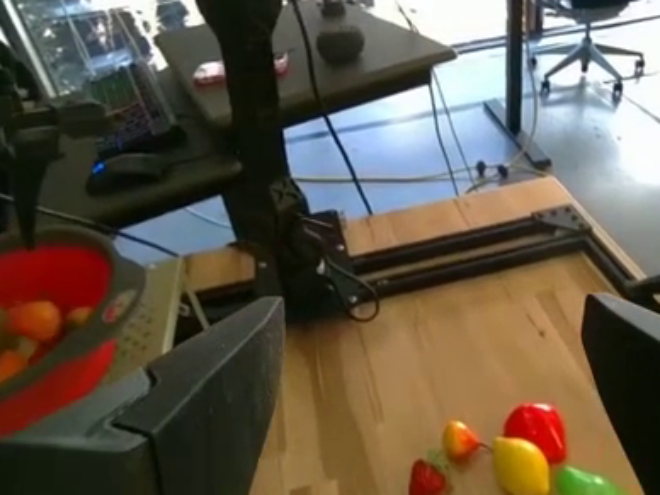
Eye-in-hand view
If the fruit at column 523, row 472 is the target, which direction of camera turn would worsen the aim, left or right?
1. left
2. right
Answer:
1. left
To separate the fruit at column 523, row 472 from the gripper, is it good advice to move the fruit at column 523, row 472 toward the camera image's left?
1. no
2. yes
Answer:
1. no
